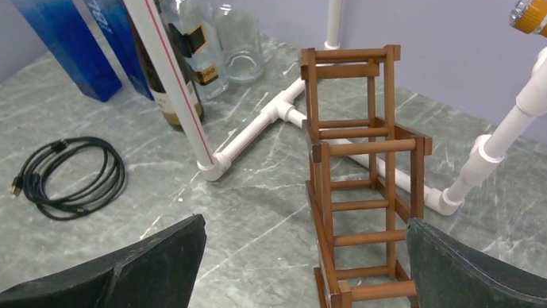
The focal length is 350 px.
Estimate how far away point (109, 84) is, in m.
0.698
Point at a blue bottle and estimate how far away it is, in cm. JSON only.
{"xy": [48, 9], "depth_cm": 54.3}
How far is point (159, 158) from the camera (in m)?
0.633
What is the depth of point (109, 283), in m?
0.081
